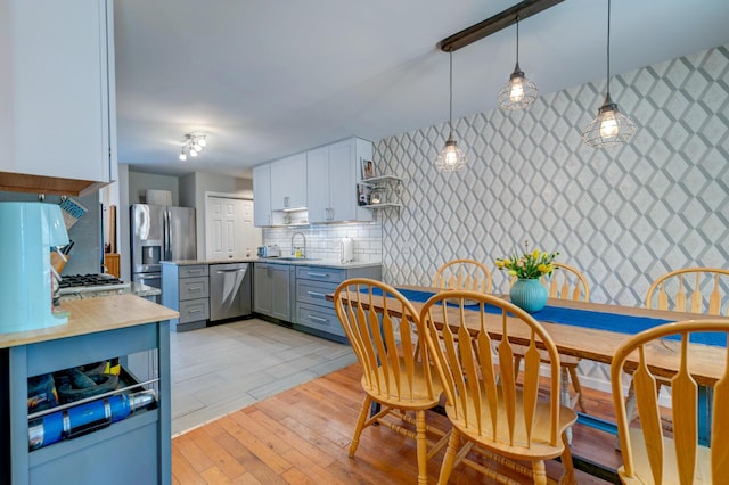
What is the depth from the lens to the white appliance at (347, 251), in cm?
415.2
